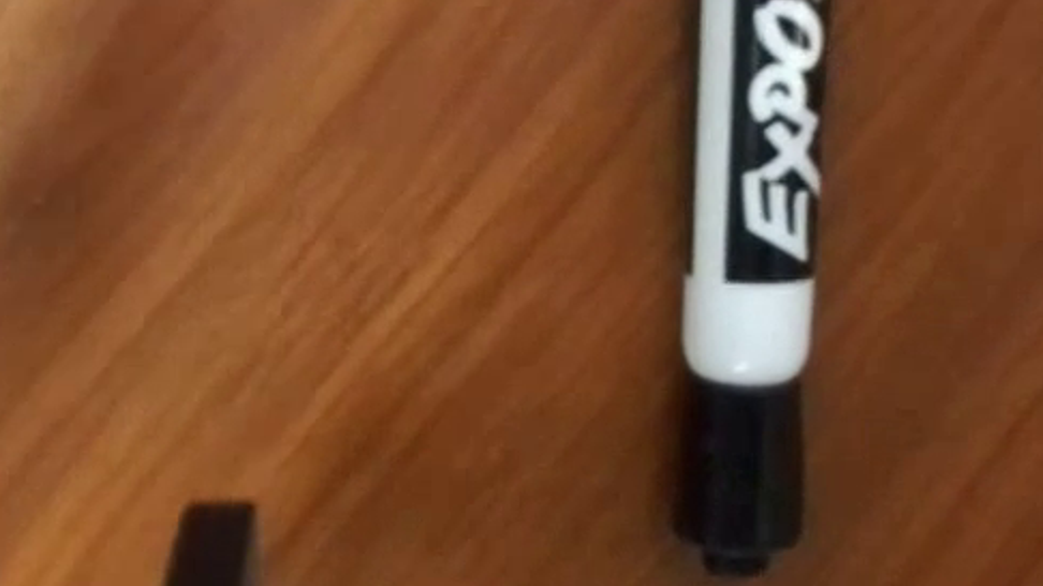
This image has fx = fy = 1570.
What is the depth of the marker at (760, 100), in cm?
19.5
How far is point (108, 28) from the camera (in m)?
0.203
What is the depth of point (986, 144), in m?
0.212
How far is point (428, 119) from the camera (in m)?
0.208
